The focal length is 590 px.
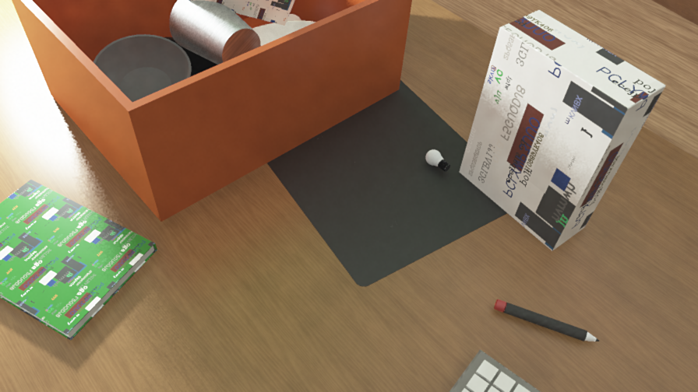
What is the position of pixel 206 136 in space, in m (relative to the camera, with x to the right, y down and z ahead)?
(-0.160, -0.067, 0.660)

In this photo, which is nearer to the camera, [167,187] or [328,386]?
[328,386]

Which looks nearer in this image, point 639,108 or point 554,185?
point 639,108

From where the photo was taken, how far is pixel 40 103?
81.9cm

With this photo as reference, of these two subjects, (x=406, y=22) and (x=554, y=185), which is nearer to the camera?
(x=554, y=185)

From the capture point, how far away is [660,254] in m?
0.701

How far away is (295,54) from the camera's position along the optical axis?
26.76 inches

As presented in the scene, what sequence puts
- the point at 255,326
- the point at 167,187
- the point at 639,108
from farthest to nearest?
the point at 167,187 > the point at 255,326 > the point at 639,108

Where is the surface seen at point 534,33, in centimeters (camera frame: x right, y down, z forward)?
(19.1, -16.8, 60.4)

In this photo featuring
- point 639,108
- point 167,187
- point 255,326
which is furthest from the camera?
point 167,187

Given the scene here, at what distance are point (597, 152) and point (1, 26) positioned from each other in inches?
35.52

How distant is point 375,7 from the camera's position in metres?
0.727

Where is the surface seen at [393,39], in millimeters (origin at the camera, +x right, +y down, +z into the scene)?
(59, -212, 794)

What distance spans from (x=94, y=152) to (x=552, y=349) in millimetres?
602

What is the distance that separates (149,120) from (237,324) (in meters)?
0.228

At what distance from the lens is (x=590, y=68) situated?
1.866 feet

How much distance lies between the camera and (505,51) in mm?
617

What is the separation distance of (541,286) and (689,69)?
2.217 meters

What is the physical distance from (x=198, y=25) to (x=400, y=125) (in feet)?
0.985

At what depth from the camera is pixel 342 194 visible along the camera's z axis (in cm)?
73.6

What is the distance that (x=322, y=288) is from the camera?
64.4 cm

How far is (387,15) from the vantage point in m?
0.755

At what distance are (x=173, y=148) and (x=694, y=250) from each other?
0.622m
